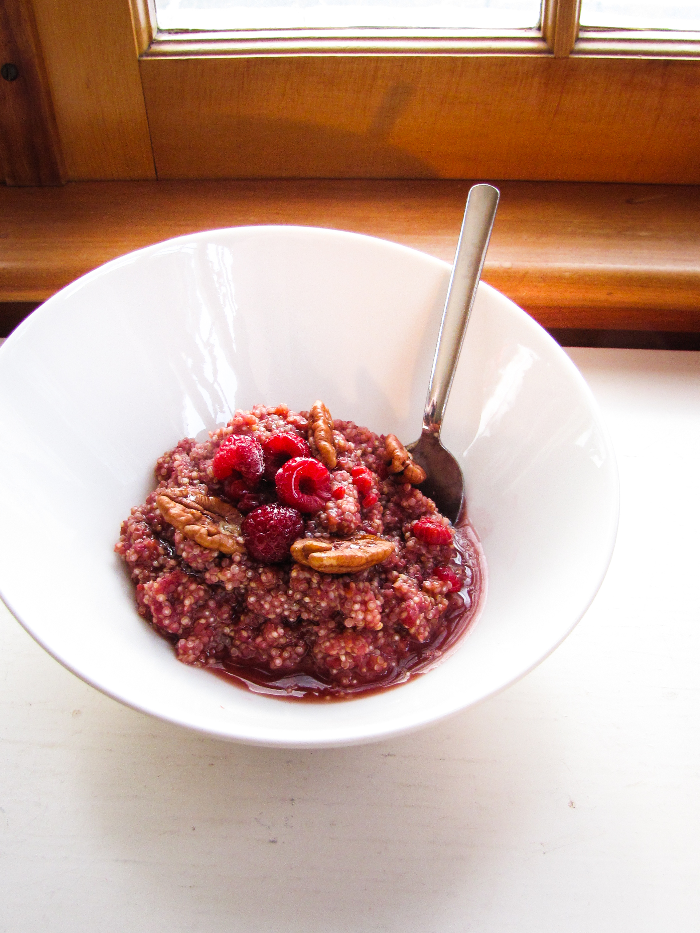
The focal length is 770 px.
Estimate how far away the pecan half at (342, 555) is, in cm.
23.8
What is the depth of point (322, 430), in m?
0.275
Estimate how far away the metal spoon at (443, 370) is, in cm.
29.5
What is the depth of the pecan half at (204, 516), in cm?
25.1
